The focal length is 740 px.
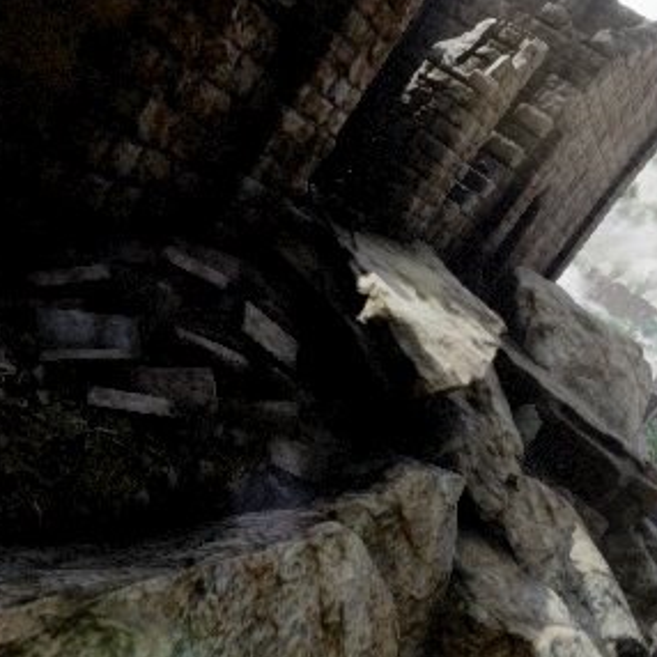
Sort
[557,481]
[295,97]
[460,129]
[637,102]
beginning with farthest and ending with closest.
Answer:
[637,102]
[557,481]
[460,129]
[295,97]

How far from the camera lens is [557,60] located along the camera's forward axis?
1797 centimetres

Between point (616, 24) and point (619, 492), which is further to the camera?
point (616, 24)

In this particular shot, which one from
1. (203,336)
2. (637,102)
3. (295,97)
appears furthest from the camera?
(637,102)

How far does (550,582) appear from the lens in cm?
1028

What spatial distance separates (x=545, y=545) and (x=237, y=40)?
7960mm

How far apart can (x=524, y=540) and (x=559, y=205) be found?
14581 mm

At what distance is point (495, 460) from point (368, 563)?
18.9 ft

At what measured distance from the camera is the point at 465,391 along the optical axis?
13.1 m

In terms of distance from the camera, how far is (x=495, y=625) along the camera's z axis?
27.4ft

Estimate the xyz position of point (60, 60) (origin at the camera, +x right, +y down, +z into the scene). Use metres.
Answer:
(-2.34, -2.32, 6.75)

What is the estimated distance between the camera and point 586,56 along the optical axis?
1766cm

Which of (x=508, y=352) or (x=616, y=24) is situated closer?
(x=508, y=352)

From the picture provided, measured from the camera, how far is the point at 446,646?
838 centimetres

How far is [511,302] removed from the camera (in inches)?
715

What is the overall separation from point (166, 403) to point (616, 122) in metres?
19.0

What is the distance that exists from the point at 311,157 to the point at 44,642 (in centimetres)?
751

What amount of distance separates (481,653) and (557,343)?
1145 cm

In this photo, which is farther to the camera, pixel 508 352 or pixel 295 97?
pixel 508 352

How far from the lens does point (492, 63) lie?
13754 millimetres

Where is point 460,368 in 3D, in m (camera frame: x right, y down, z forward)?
(1.76, 0.57, 9.60)

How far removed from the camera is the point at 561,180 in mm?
21193

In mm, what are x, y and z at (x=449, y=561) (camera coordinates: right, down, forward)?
(1496, 2887, 8768)
